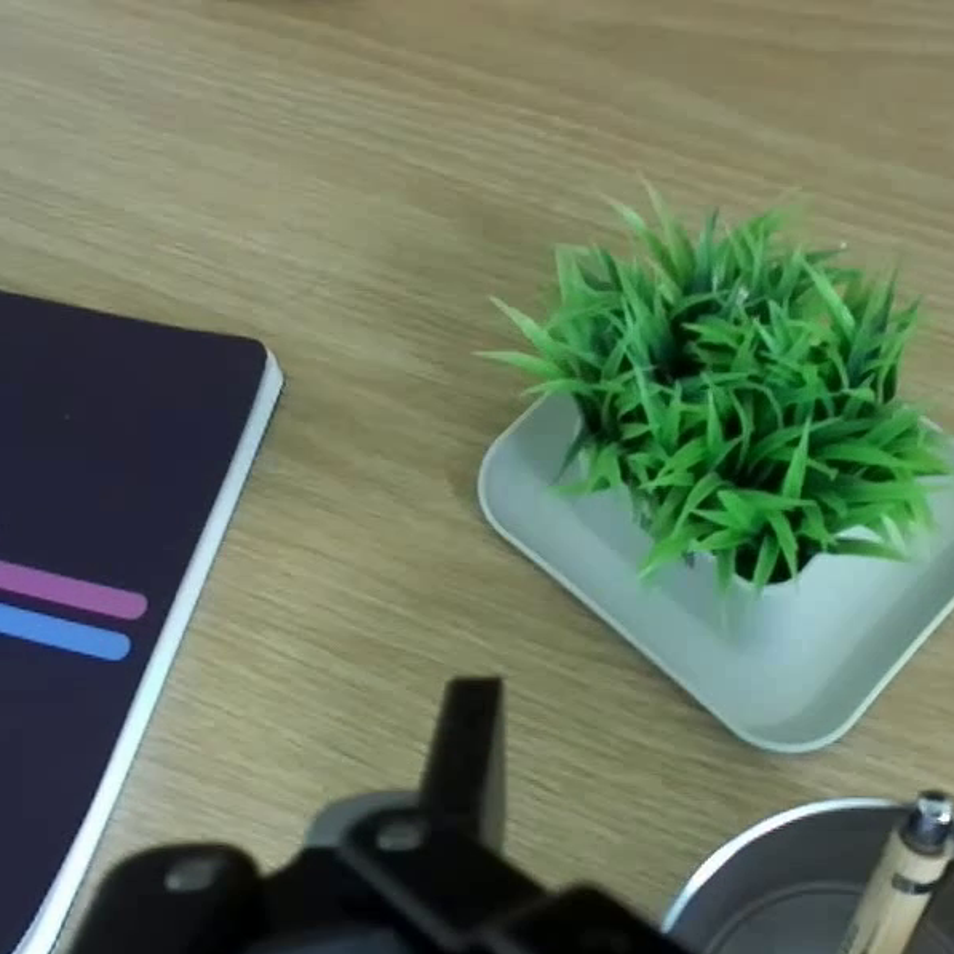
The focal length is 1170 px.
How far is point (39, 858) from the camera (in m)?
0.333
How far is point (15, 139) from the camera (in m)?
0.428
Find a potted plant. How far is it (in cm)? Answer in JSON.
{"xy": [719, 341], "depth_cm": 27.8}
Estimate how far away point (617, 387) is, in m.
0.278
